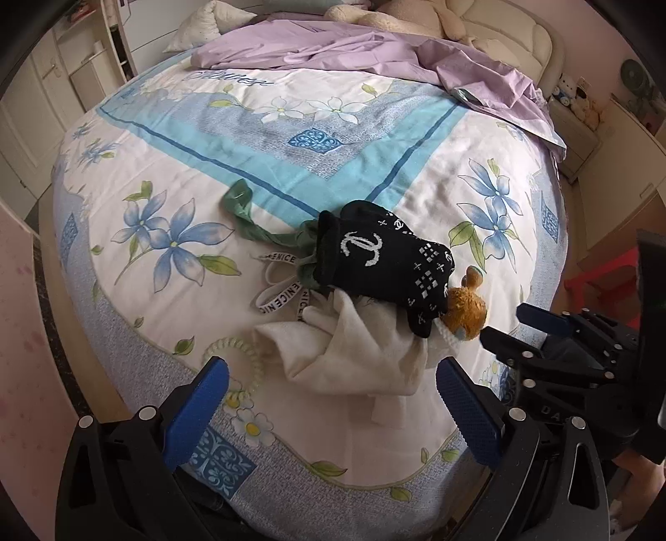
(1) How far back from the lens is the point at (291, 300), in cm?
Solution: Somewhere near 24.9 centimeters.
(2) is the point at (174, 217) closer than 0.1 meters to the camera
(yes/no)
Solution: no
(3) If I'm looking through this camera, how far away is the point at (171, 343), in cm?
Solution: That's 23.4 centimeters.
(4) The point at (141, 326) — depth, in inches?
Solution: Around 9.4 inches.
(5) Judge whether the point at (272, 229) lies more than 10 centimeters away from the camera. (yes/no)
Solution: yes
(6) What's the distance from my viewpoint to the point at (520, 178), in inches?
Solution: Looks like 14.5 inches.
